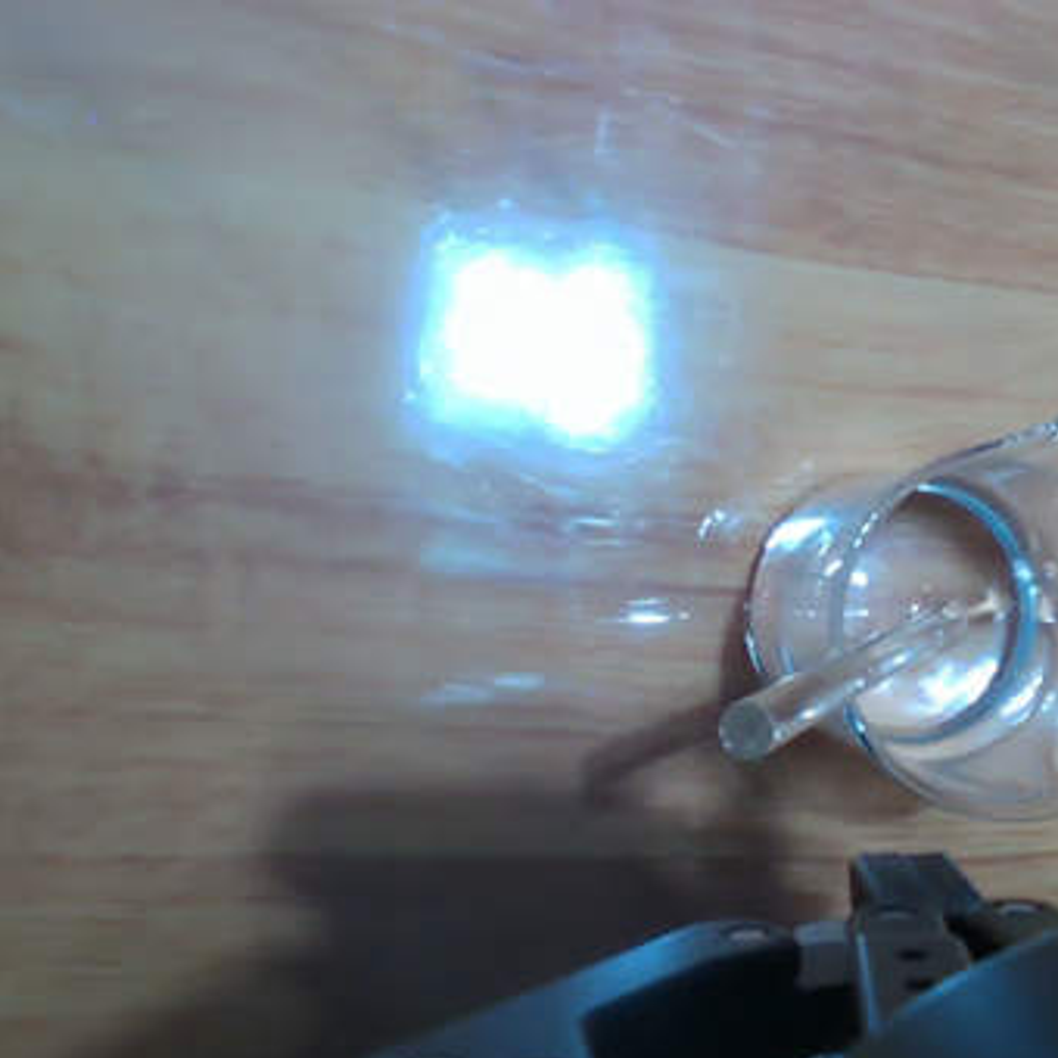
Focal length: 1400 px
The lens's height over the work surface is 0.410 m.
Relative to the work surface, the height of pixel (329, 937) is 0.000 m.
